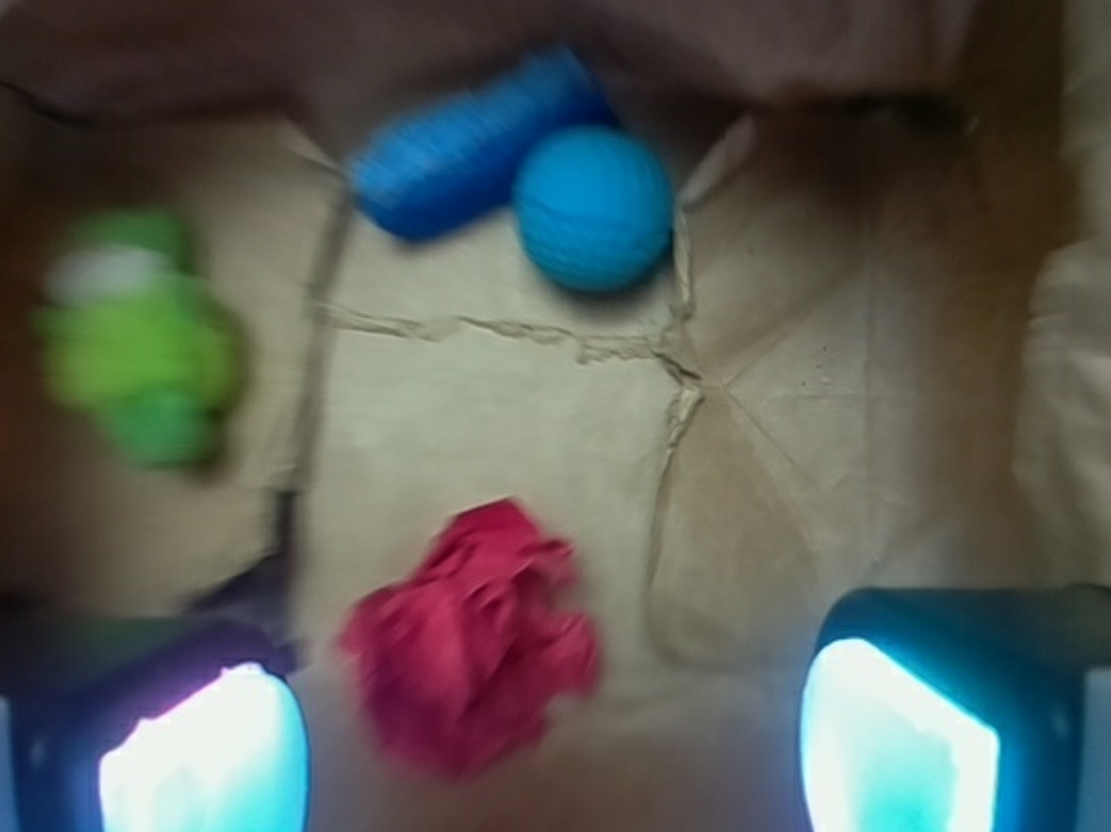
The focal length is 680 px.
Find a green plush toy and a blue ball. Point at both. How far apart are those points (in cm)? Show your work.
Green plush toy: pixel (140, 339), depth ≈ 17.2 cm
Blue ball: pixel (595, 201), depth ≈ 15.6 cm
Offset in the image plane ≈ 12.0 cm
Depth offset = 17.2 - 15.6 = 1.6 cm
Total distance = √(offset in the image plane² + depth offset²) = √(12.0² + 1.6²) = 12.1 cm
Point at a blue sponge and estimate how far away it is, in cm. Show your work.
Location: (439, 167)
Edge pixels: (359, 206), (599, 91)
Apparent span = √((599 - 359)² + (206 - 91)²) = 266 px
Actual span ≈ 6.9 cm
Distance from the camera = focal length × actual span / apparent span = 680 × 6.9 / 266 = 17.6 cm
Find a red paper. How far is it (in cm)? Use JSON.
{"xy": [462, 648], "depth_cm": 14.3}
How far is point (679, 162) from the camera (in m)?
0.178
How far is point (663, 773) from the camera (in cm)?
17.9
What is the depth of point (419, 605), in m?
0.153
